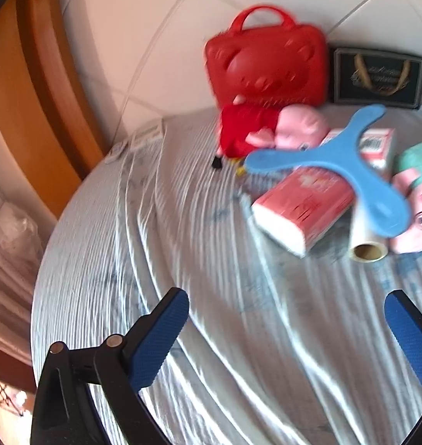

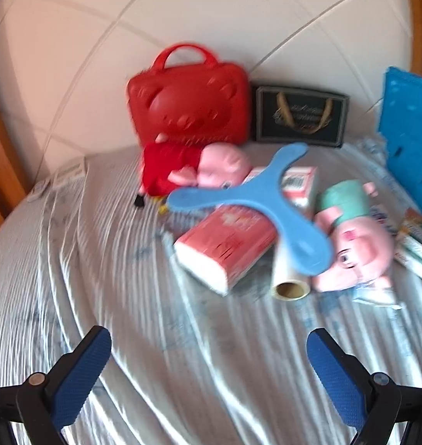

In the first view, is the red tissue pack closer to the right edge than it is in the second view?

Yes.

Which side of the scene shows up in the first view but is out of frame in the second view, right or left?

Left.

